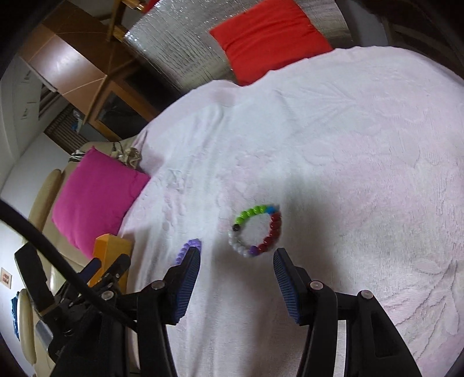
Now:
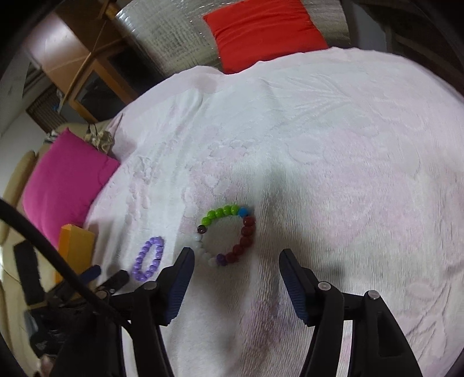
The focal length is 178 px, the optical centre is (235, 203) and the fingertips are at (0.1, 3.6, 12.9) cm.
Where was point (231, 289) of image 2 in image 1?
[264, 274]
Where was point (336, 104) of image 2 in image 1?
[343, 108]
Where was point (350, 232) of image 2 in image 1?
[359, 218]
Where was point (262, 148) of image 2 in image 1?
[282, 155]
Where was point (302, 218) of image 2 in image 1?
[318, 211]
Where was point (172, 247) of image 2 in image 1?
[209, 246]
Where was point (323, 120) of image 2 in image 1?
[332, 125]
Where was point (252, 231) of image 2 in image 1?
[279, 224]
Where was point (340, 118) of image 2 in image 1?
[347, 121]
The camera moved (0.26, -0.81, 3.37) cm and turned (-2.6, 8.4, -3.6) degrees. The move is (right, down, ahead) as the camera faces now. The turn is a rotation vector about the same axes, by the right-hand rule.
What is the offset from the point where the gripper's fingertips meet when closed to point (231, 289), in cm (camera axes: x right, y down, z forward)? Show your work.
Same point in image 1: (264, 274)
Lens distortion: small
Corrected for the turn = (264, 274) rotated by (2.6, -8.4, 3.6) degrees = (233, 265)
Shift in y = 265 - 289 = -24 px
Pixels from centre = 265 - 203 = 62 px
Depth = (focal length * move down - pixels from centre * move ahead) / shift = (178 * (-0.81) - 62 * 3.37) / (-24) = (-144.18 - 208.94) / (-24) = -353.12 / (-24) = 14.7 cm
Right of the camera ≈ -0.3 cm
Down from the camera ≈ 7.7 cm
Offset = (right, down, depth) - fingertips = (-0.3, 7.7, 14.7) - (0.1, 3.6, 12.9) = (-0.4, 4.1, 1.8) cm
Between the fingers? no
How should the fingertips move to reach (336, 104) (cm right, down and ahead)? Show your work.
Same point in image 1: (343, 108)
Lens distortion: too large to triangulate
Depth ≈ 18.2 cm
Right of the camera ≈ 13.6 cm
Down from the camera ≈ -13.3 cm
Offset = (right, down, depth) - fingertips = (13.6, -13.3, 18.2) - (0.1, 3.6, 12.9) = (13.5, -16.9, 5.3) cm
Between the fingers? no
